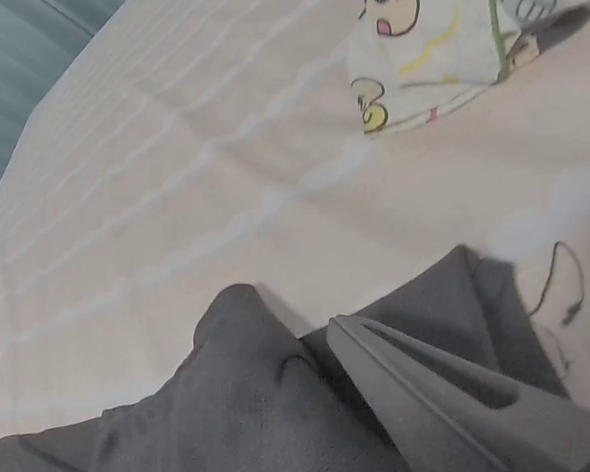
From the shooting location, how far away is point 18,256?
0.430 metres

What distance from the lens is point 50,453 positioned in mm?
207

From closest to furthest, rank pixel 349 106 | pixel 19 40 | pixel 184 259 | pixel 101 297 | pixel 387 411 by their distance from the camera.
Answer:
pixel 387 411
pixel 349 106
pixel 184 259
pixel 101 297
pixel 19 40

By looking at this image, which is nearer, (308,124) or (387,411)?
(387,411)

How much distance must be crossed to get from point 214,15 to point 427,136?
32.1cm

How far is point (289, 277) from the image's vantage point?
0.599 ft

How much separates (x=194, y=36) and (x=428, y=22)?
319 millimetres

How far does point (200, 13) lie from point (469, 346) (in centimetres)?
45.5

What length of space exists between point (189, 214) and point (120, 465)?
0.520 ft

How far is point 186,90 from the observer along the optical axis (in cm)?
32.7

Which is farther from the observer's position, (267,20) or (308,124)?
(267,20)

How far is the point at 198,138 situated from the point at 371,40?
0.505 feet

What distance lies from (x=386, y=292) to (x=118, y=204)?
0.259 metres

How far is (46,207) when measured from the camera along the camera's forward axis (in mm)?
438

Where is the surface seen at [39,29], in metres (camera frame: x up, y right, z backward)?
(0.805, -0.976, -1.051)

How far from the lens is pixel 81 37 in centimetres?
116.6

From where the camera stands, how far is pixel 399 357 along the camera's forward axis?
8.4cm

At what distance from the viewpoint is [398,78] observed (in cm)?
17.3

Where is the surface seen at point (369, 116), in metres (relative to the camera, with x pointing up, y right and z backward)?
(0.056, 0.039, -0.180)

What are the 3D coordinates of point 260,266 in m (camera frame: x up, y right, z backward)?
(-0.016, -0.017, -0.195)

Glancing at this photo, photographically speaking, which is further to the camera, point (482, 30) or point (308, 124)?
point (308, 124)

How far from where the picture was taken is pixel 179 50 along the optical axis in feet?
1.272

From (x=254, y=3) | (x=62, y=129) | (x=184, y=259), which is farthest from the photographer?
(x=62, y=129)
